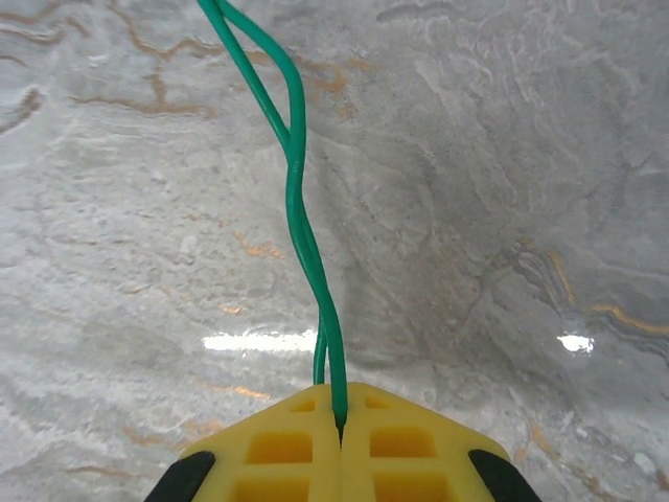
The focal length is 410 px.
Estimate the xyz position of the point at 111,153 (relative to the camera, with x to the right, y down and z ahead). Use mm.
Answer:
(-68, -30, 122)

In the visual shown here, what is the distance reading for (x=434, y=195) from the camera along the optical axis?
101mm

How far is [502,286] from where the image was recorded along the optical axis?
0.332 ft

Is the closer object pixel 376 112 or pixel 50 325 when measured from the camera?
pixel 376 112

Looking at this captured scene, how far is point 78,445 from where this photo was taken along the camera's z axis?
15.3cm

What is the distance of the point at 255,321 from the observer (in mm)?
122

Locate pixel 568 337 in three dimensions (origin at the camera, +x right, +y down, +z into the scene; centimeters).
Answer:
(5.7, 2.1, 10.0)

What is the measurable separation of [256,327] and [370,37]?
0.277ft

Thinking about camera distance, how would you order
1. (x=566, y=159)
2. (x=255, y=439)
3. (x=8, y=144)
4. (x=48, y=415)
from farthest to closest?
(x=48, y=415)
(x=8, y=144)
(x=566, y=159)
(x=255, y=439)

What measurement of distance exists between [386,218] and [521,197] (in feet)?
0.106

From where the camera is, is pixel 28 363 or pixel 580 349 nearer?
pixel 580 349

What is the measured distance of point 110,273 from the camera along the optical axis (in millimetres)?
132

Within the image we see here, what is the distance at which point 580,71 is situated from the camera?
87 millimetres

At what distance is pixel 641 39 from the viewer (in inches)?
3.29

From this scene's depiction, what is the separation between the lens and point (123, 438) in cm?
14.7

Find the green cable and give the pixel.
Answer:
(302, 229)

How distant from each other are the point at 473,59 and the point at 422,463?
8.4 centimetres
